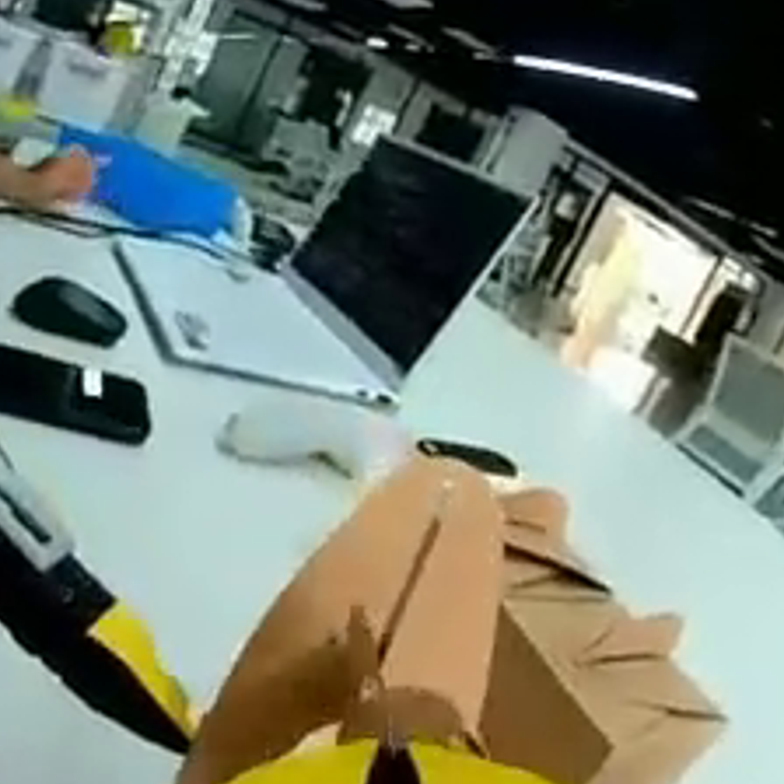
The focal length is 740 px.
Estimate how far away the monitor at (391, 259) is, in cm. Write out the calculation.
Real size ≈ 22.6 cm
Edges: (345, 323), (460, 165)
Apparent size = √((460 − 345)² + (323 − 165)²) = 195 px
Distance from the camera = focal length × real size ÷ apparent size = 740 × 22.6 ÷ 195 = 85.8 cm
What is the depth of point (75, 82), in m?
1.88
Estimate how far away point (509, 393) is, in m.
1.06
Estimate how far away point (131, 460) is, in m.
0.45
